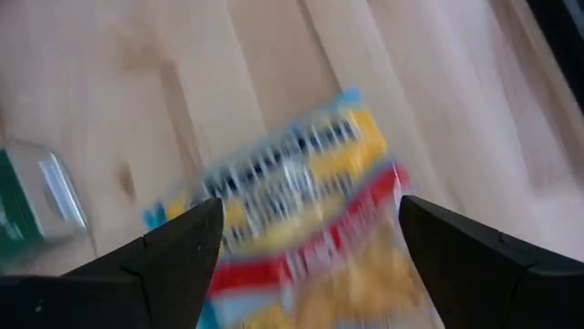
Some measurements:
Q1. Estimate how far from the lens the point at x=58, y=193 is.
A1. Roughly 6.6 inches

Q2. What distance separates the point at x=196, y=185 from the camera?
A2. Roughly 5.9 inches

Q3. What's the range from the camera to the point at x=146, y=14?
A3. Roughly 7.8 inches

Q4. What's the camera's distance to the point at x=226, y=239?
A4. Roughly 5.3 inches

